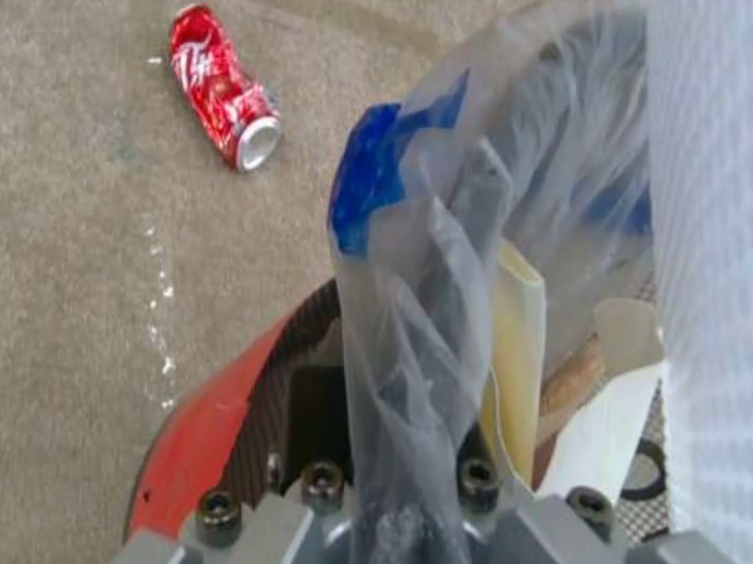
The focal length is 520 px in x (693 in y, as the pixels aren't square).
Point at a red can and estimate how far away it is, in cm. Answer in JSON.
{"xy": [225, 85], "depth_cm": 52.5}
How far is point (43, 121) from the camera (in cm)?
48.0
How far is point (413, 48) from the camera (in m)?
0.71
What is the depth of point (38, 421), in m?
0.41
